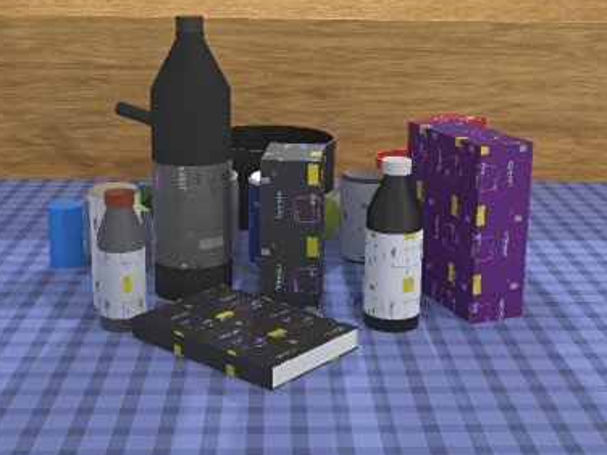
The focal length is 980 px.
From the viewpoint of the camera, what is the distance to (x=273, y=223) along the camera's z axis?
1053mm

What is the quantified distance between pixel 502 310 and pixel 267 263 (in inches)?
10.17

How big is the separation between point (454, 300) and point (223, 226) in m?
0.266

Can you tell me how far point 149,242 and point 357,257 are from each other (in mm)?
257

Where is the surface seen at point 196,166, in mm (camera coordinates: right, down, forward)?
(-115, -65, 1050)

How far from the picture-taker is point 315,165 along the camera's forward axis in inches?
40.59

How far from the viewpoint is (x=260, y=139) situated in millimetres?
1522

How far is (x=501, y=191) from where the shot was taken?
1.007 m

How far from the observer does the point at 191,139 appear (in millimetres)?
1042

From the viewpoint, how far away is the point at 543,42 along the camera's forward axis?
66.00 inches

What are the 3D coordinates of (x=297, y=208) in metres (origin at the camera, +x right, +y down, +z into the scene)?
(-0.006, -0.020, 1.046)

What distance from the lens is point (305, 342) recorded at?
930 mm

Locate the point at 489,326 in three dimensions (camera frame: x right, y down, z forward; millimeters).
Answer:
(196, 104, 1033)

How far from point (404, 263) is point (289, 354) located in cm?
16.6

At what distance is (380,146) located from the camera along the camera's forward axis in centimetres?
171.9

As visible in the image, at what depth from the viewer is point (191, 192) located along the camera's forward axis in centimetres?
105.8

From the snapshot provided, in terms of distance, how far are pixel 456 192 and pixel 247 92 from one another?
726 millimetres
